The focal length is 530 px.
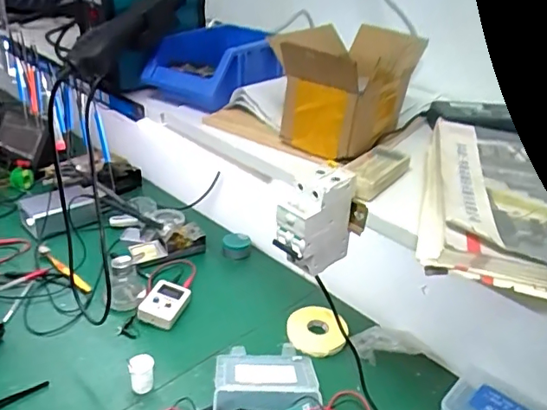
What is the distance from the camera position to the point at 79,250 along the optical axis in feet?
3.984

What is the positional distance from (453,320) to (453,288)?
5.6 centimetres

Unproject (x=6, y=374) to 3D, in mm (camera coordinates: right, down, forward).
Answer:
(-442, 282, 878)

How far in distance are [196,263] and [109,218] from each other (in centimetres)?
24.5

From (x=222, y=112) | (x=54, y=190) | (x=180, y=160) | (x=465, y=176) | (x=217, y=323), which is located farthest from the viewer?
(x=180, y=160)

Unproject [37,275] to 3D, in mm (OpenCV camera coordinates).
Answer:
(-484, 145, 1089)

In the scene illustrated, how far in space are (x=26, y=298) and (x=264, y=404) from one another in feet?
1.713

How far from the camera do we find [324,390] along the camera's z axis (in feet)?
3.064

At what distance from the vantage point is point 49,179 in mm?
1352

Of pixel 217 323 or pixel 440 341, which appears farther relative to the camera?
pixel 217 323

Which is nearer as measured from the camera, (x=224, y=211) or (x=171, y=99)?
(x=171, y=99)

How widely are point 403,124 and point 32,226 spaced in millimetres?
908

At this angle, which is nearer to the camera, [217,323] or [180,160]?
[217,323]

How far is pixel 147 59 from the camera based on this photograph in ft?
2.266

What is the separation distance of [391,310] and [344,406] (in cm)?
19.7

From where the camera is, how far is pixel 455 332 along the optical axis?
2.953 feet

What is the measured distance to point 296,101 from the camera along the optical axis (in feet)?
1.790

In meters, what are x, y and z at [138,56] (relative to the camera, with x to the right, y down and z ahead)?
(-0.173, -0.189, 0.675)

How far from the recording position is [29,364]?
0.905 m

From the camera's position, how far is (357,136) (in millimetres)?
551

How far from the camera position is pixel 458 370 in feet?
2.920

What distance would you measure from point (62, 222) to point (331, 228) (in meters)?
0.913

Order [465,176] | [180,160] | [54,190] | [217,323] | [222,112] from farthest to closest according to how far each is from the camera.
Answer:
[180,160] > [54,190] > [217,323] > [222,112] > [465,176]
